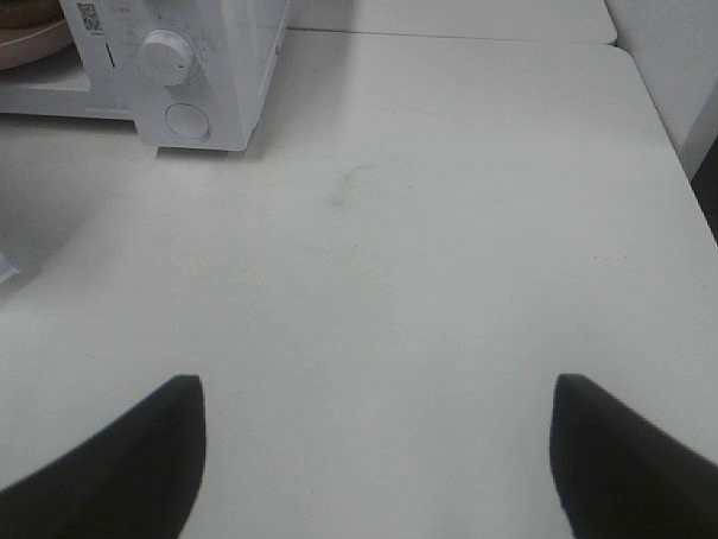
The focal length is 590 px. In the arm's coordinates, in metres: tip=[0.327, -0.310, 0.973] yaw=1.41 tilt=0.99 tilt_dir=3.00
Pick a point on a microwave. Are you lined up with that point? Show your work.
Microwave: pixel (203, 59)
Going straight down, the gripper lands: below the picture
Offset right in the picture ≈ -0.134 m
Offset up in the picture ≈ 0.348 m
Picture right, in the arm's axes = (cos(yaw), sin(yaw)) = (cos(1.41), sin(1.41)) = (0.160, 0.987)
Picture up, in the arm's axes = (-sin(yaw), cos(yaw)) = (-0.987, 0.160)
Move = offset right × picture right + offset up × picture up = -0.134 × (0.160, 0.987) + 0.348 × (-0.987, 0.160) = (-0.365, -0.077) m
Goal = tip + move = (0.327, -0.310) + (-0.365, -0.077) = (-0.038, -0.387) m
Length of the move = √((-0.365)² + (-0.077)²) = 0.373 m
Lined up (within 0.02 m)? 0.373 ≥ 0.02, so no
